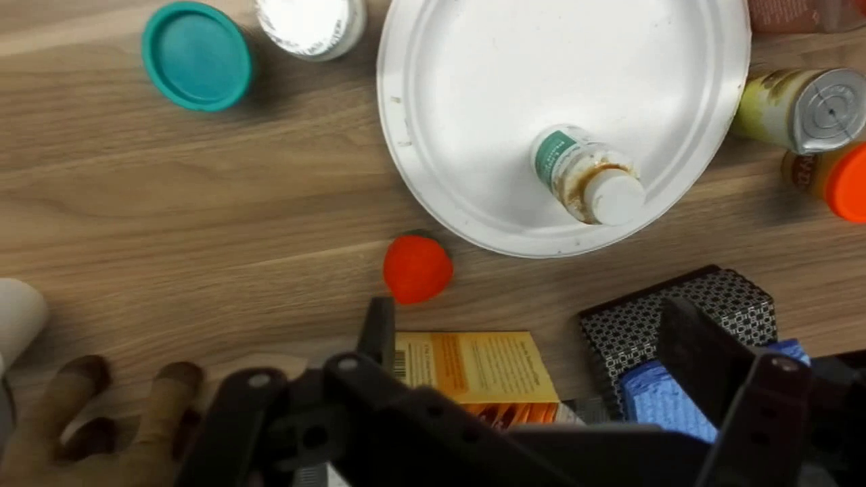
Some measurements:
will need to grip the white bottle at pixel (582, 168), how wide is it
(in centimetres) 3.8
distance from camera to the white plate, in centimetres? 30.4
